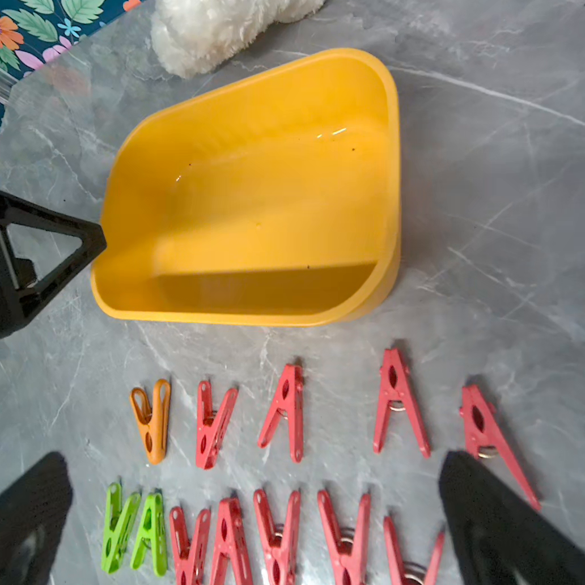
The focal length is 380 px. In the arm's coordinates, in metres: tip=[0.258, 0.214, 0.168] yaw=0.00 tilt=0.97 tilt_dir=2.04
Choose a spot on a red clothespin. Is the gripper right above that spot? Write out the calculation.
Red clothespin: pixel (484, 435)
Spot straight below the gripper: (397, 439)
Offset right in the picture: about 0.045 m
Offset up in the picture: about 0.004 m
Picture right, in the arm's axes = (cos(yaw), sin(yaw)) = (cos(0.00), sin(0.00)) = (1.000, 0.000)
Picture up, in the arm's axes = (-sin(yaw), cos(yaw)) = (0.000, 1.000)
Move = offset right * picture right + offset up * picture up = 0.045 * (1.000, 0.000) + 0.004 * (0.000, 1.000) = (0.045, 0.004) m
Goal = tip + move = (0.258, 0.214) + (0.045, 0.004) = (0.303, 0.218) m
Length of the move = sqrt(0.045^2 + 0.004^2) = 0.045 m
Lined up (within 0.02 m)? 0.045 >= 0.02, so no
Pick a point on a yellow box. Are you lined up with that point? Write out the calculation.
Yellow box: pixel (249, 220)
Spot straight below the gripper: (397, 439)
Offset right in the picture: about -0.094 m
Offset up in the picture: about 0.153 m
Picture right, in the arm's axes = (cos(yaw), sin(yaw)) = (cos(0.00), sin(0.00)) = (1.000, 0.000)
Picture up, in the arm's axes = (-sin(yaw), cos(yaw)) = (0.000, 1.000)
Move = offset right * picture right + offset up * picture up = -0.094 * (1.000, 0.000) + 0.153 * (0.000, 1.000) = (-0.094, 0.153) m
Goal = tip + move = (0.258, 0.214) + (-0.094, 0.153) = (0.164, 0.367) m
Length of the move = sqrt((-0.094)^2 + 0.153^2) = 0.180 m
Lined up (within 0.02 m)? 0.180 >= 0.02, so no
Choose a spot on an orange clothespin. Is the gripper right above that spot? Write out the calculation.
Orange clothespin: pixel (151, 418)
Spot straight below the gripper: (397, 439)
Offset right in the picture: about -0.184 m
Offset up in the picture: about 0.008 m
Picture right, in the arm's axes = (cos(yaw), sin(yaw)) = (cos(0.00), sin(0.00)) = (1.000, 0.000)
Picture up, in the arm's axes = (-sin(yaw), cos(yaw)) = (0.000, 1.000)
Move = offset right * picture right + offset up * picture up = -0.184 * (1.000, 0.000) + 0.008 * (0.000, 1.000) = (-0.184, 0.008) m
Goal = tip + move = (0.258, 0.214) + (-0.184, 0.008) = (0.074, 0.222) m
Length of the move = sqrt((-0.184)^2 + 0.008^2) = 0.184 m
Lined up (within 0.02 m)? 0.184 >= 0.02, so no
